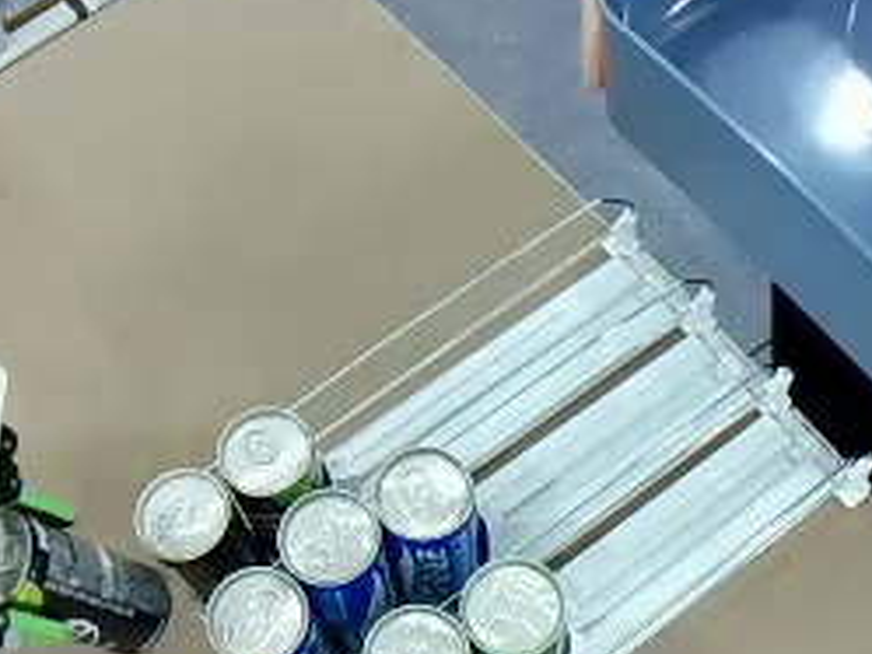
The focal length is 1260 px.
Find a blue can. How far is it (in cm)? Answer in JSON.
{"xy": [425, 494], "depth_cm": 63.1}
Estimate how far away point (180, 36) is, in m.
0.937
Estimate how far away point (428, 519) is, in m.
0.626
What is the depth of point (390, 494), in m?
0.631
